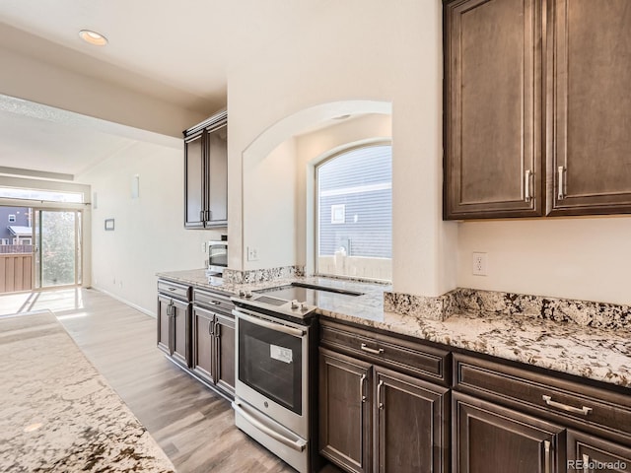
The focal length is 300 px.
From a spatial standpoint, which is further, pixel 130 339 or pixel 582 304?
pixel 130 339

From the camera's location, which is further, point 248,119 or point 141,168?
point 141,168

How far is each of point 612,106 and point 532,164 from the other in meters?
0.32

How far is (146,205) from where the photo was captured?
5.24m

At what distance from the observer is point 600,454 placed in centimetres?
101

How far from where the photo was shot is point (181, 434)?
7.12ft

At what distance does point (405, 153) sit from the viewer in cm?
169

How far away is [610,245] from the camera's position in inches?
56.8

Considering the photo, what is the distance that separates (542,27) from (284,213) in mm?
2289

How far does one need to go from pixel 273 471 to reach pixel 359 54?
2585 mm

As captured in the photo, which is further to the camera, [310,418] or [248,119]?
[248,119]

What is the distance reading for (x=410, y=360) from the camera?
144 cm

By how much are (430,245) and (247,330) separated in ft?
4.47

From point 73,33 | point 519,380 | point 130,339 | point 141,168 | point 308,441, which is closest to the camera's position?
point 519,380

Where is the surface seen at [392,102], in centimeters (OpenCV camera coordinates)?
(44, -76, 174)

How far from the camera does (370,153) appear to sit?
9.18ft

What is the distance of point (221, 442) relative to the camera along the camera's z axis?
2080 mm

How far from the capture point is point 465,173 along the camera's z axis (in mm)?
1556

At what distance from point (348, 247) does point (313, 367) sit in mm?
1378

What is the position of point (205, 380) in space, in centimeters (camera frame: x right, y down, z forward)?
(-99, 130, 273)

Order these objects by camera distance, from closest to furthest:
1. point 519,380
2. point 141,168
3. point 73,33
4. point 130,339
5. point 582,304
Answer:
point 519,380 → point 582,304 → point 73,33 → point 130,339 → point 141,168

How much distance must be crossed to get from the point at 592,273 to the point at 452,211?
712mm

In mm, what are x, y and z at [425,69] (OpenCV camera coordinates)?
(581, -883, 1610)
